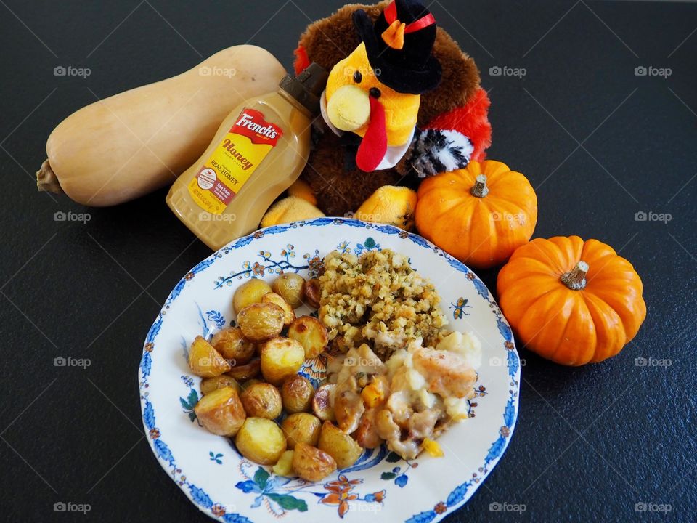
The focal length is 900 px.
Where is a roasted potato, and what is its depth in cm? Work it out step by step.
Pixel: (221, 412)
Edge pixels: (201, 398), (241, 426)
Apparent size = sqrt((241 - 201)^2 + (426 - 398)^2) = 49 px
Actual size ≈ 2.9 cm
Distance from the camera = focal length * actual size / apparent size = 900 * 2.9 / 49 = 53.3 cm
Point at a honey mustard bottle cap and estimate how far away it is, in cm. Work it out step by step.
Pixel: (306, 86)
Edge pixels: (297, 100), (321, 66)
Apparent size = sqrt((321 - 297)^2 + (100 - 66)^2) = 42 px
Actual size ≈ 2.9 cm
Distance from the camera = focal length * actual size / apparent size = 900 * 2.9 / 42 = 62.1 cm
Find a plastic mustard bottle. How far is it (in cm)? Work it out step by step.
Pixel: (249, 160)
Edge pixels: (192, 232), (323, 69)
Apparent size = sqrt((323 - 192)^2 + (232 - 69)^2) = 209 px
Actual size ≈ 14.8 cm
Distance from the camera = focal length * actual size / apparent size = 900 * 14.8 / 209 = 63.7 cm
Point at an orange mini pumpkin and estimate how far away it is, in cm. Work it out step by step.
Pixel: (571, 298)
Edge pixels: (499, 275), (642, 322)
Apparent size = sqrt((642 - 499)^2 + (322 - 275)^2) = 151 px
Actual size ≈ 9.9 cm
Distance from the camera = focal length * actual size / apparent size = 900 * 9.9 / 151 = 59.0 cm
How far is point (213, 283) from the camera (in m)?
0.62
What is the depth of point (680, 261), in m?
0.68
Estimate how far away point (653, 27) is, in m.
0.83
